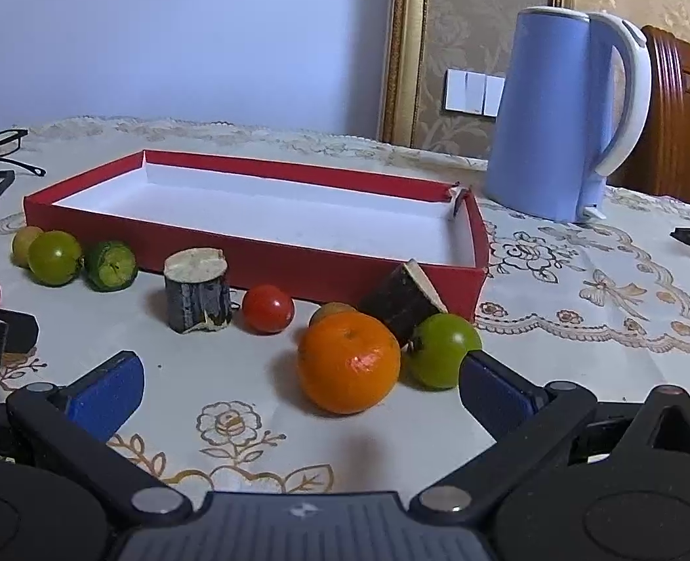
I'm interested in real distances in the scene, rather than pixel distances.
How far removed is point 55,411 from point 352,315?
14.2 cm

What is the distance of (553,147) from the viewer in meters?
0.47

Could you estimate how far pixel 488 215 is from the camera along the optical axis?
0.49 meters

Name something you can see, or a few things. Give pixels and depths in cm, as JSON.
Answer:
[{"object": "orange", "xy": [349, 363], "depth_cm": 18.9}, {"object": "dark wedge", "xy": [403, 300], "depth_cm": 23.0}, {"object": "blue kettle", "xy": [557, 117], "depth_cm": 46.4}, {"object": "green tomato", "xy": [443, 350], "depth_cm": 21.1}, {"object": "small red tomato", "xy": [269, 308], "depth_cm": 24.4}]

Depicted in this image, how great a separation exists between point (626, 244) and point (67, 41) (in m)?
1.28

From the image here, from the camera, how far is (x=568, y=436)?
0.249 feet

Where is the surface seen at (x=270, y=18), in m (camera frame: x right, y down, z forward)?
(-0.164, -0.600, 1.004)

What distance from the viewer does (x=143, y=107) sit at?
1.08 m

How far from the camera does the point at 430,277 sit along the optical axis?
10.51 inches

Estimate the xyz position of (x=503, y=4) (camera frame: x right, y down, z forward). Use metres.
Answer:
(0.359, -0.588, 0.907)

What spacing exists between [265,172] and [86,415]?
382mm

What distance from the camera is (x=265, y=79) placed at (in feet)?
3.49

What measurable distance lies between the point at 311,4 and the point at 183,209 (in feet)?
2.69

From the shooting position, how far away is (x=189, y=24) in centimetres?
100.2

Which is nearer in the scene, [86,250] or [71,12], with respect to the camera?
[86,250]

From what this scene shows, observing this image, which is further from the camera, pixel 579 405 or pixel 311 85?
pixel 311 85

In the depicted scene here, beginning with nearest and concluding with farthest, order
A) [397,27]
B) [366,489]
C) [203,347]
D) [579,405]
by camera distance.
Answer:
[579,405]
[366,489]
[203,347]
[397,27]

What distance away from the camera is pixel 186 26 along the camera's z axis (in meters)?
1.00
